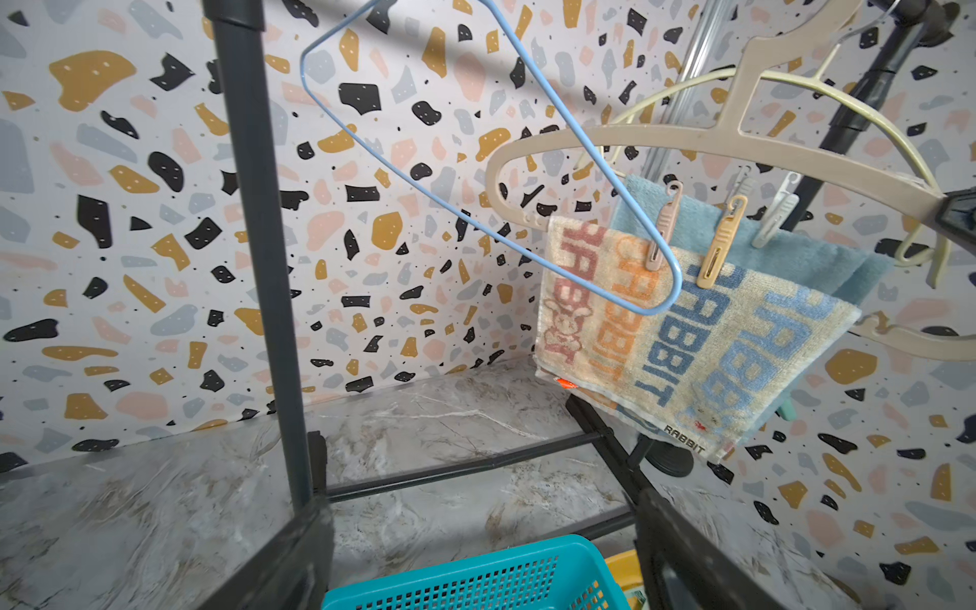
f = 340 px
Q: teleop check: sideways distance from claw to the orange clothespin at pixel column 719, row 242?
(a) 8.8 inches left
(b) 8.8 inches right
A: b
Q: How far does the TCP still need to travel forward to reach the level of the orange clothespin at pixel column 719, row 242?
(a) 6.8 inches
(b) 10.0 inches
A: b
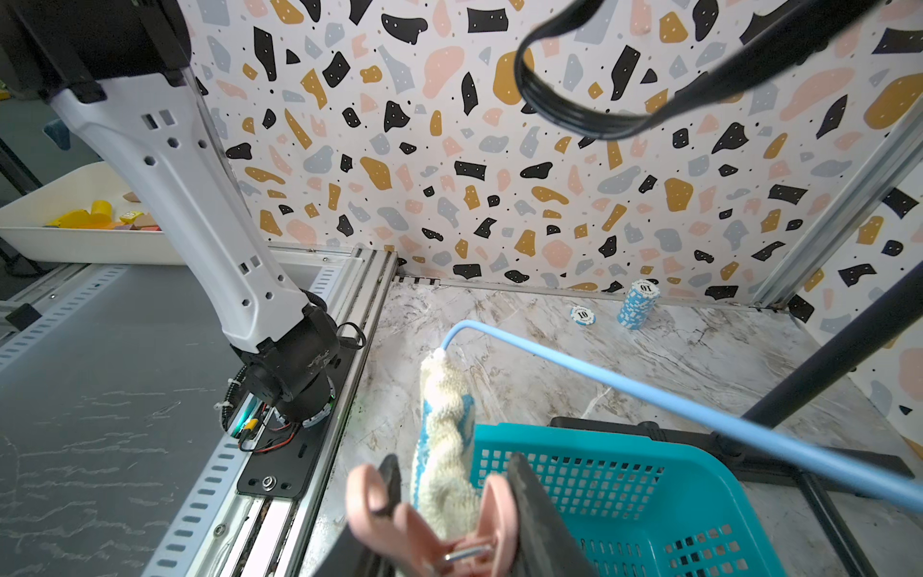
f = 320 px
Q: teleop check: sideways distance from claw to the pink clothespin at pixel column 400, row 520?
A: 0.5 inches left
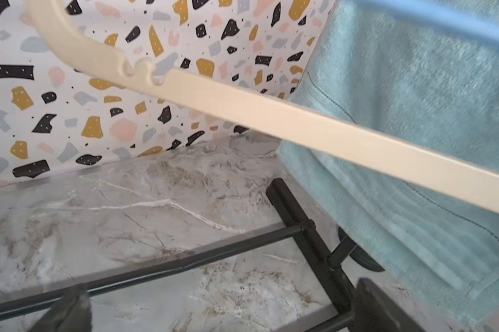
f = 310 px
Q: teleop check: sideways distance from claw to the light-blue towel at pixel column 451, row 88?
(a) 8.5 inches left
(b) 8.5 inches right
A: b
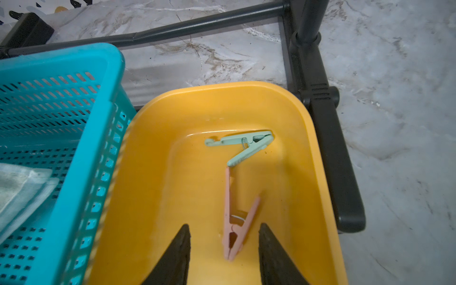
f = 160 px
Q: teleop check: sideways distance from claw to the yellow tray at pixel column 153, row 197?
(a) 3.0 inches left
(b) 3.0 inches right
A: a
